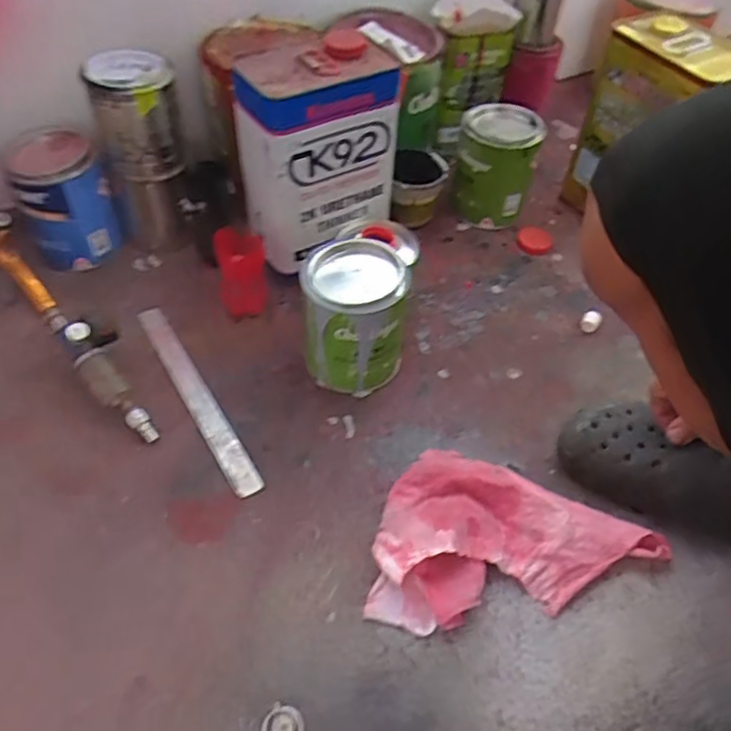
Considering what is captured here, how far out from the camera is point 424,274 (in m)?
0.843

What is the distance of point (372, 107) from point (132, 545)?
1.703 ft

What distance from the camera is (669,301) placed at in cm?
34.6

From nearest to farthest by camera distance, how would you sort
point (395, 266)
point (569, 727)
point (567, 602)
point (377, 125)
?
point (569, 727) → point (567, 602) → point (395, 266) → point (377, 125)

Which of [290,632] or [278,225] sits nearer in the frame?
[290,632]

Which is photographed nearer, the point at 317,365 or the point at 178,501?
the point at 178,501

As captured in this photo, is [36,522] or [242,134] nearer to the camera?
[36,522]

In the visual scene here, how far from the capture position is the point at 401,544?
57.1 centimetres

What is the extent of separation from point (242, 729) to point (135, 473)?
259 millimetres

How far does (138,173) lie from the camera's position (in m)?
0.789

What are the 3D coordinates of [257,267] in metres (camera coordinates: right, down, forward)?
(-0.126, -0.114, 0.754)

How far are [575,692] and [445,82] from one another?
2.653ft

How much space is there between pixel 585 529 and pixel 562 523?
0.022 m

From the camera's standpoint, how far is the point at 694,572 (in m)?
0.603

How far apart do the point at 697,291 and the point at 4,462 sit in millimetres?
664

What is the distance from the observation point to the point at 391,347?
0.688 meters

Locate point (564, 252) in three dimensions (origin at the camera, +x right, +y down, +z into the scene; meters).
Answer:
(0.273, -0.155, 0.890)

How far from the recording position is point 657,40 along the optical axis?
2.671 ft

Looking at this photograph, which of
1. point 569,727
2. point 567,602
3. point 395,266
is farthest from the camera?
point 395,266

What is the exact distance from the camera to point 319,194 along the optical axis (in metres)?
0.756

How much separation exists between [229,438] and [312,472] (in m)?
0.094

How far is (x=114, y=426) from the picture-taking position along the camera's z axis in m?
0.682

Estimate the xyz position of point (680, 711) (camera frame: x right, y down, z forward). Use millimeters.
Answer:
(252, 277, 520)
